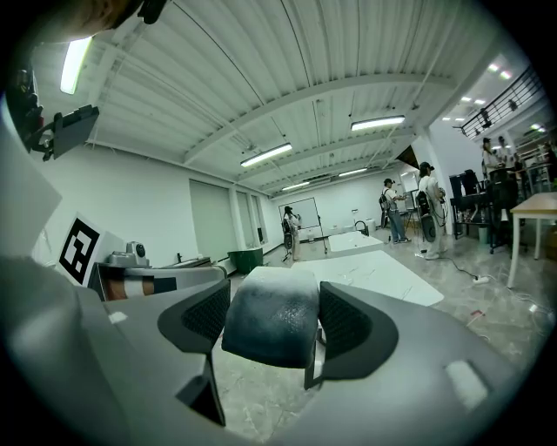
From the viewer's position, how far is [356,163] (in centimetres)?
417.2

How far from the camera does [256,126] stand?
82.47 inches

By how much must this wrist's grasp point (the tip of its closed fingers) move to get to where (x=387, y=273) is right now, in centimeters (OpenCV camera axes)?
(55.6, 21.7, 40.6)

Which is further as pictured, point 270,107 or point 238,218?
point 238,218

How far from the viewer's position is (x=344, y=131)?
2505mm

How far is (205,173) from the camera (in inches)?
121.52

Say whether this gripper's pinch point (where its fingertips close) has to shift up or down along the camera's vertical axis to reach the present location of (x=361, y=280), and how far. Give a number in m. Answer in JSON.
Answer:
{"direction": "down", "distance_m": 0.248}

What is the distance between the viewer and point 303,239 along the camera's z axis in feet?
16.95

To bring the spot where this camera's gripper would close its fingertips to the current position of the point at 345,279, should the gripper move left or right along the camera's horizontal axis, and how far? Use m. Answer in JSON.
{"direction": "right", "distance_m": 0.362}

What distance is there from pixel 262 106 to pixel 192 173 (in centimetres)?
216.7

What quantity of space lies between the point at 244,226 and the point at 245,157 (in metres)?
2.31

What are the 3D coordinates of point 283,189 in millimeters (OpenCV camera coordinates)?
(240, -1135, 5016)

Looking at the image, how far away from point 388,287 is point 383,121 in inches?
113.24

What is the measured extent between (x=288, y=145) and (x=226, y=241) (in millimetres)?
2957

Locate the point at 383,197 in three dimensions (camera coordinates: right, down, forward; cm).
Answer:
(255.8, -51.5, 264.2)

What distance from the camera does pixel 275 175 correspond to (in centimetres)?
453.5

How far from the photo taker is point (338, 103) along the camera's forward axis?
1.69 m

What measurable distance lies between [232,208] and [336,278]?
12.813 feet

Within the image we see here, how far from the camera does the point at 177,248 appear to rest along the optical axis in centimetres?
207.7

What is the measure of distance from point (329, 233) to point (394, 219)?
105.87 inches

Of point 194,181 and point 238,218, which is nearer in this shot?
point 194,181

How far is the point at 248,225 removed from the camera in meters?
4.76

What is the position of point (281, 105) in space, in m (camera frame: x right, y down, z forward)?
(0.063, -1.583, 1.511)

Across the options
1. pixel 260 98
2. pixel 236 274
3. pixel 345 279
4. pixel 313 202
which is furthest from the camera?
pixel 313 202

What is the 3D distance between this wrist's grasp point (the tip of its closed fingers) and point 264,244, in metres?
4.94

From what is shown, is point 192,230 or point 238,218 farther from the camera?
point 238,218

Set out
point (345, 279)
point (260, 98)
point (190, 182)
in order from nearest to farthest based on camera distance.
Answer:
point (345, 279) → point (260, 98) → point (190, 182)
